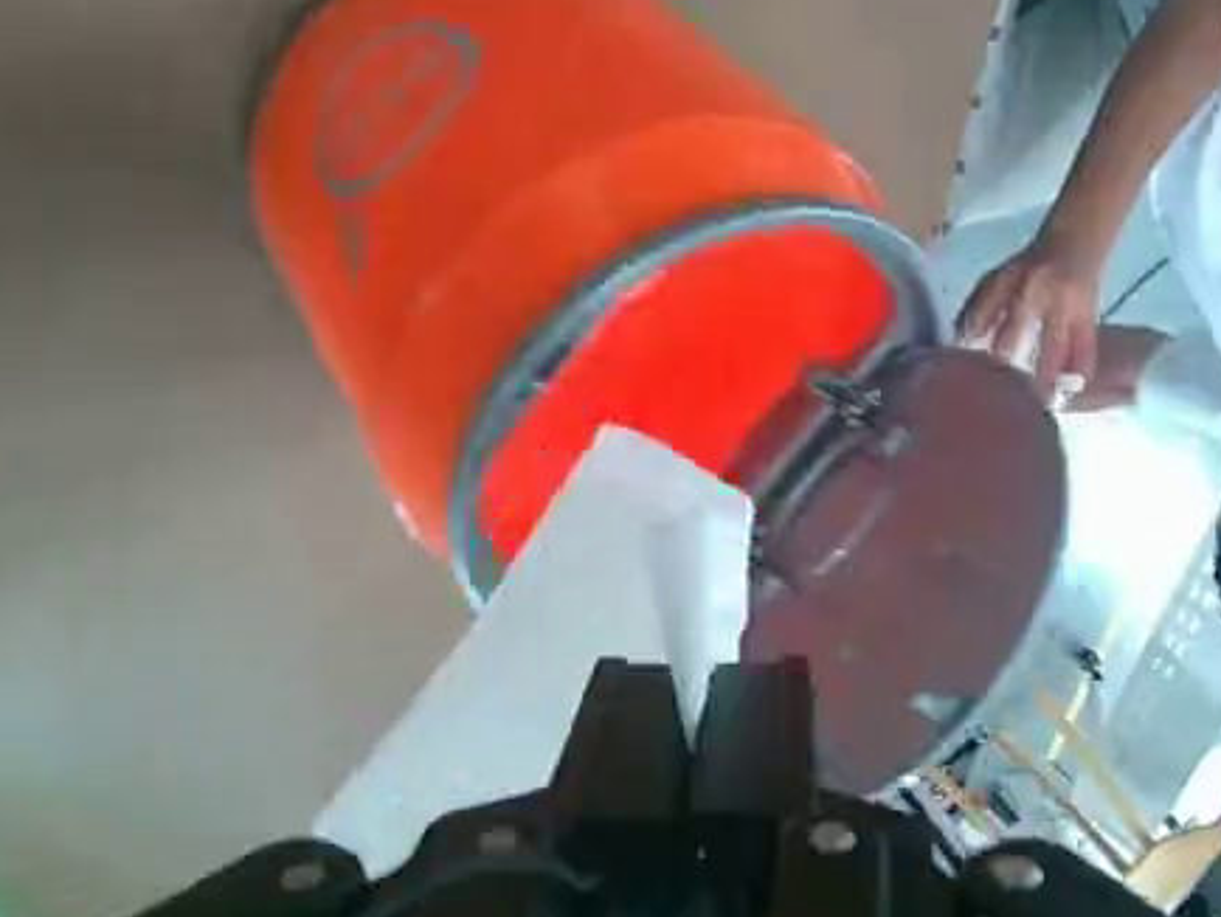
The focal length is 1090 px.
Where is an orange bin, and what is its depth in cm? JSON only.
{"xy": [547, 226], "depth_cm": 27.4}
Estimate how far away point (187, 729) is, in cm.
55.1
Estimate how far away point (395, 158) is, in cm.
30.9
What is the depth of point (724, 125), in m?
0.30
